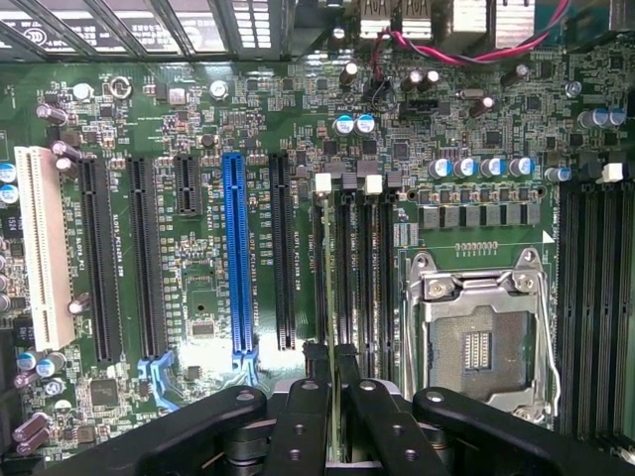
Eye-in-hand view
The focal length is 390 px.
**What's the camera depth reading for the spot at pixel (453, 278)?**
0.191 metres

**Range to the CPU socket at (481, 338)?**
0.196 metres

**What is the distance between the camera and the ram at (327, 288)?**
0.182 metres

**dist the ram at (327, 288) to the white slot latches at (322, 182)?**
0.049 metres

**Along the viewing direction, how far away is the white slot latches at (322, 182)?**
0.166 metres

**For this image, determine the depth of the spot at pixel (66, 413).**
0.183 metres

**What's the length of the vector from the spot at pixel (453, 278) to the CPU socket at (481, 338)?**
0.035 metres

